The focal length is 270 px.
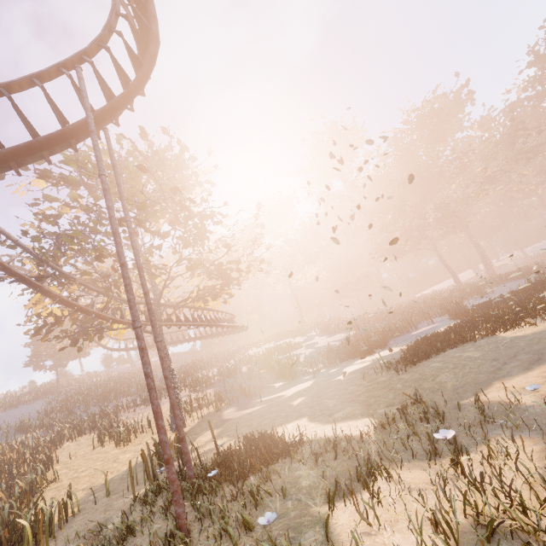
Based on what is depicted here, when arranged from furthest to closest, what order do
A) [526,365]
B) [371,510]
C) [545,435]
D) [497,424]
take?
[526,365]
[497,424]
[545,435]
[371,510]

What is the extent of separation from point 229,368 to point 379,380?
20976mm

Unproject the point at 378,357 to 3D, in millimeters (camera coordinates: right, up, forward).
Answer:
(6217, -4959, 16109)

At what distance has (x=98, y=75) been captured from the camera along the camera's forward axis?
8.33 m

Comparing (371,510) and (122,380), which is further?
(122,380)

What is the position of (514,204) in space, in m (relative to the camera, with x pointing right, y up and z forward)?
(57.20, 16.24, 64.56)

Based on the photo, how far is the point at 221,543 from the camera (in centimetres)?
404

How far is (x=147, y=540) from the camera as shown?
5016mm

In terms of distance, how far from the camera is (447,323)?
61.5 feet

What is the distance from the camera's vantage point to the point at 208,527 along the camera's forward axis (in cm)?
433

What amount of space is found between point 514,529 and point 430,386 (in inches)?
221

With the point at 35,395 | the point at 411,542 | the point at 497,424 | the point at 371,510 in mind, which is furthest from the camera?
the point at 35,395

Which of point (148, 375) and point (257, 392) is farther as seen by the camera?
point (257, 392)

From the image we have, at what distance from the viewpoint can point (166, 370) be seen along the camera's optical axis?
7320 mm

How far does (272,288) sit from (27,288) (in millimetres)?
44320

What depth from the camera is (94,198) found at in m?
17.2

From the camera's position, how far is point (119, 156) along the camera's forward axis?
57.0 ft

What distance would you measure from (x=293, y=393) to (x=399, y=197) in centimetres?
4022

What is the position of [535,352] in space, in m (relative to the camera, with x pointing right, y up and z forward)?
(6.95, -2.11, 7.23)

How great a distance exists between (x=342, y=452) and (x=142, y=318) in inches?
2475

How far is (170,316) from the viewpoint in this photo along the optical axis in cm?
1894

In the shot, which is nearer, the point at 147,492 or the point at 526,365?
the point at 526,365

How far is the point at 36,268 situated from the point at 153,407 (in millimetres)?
14027
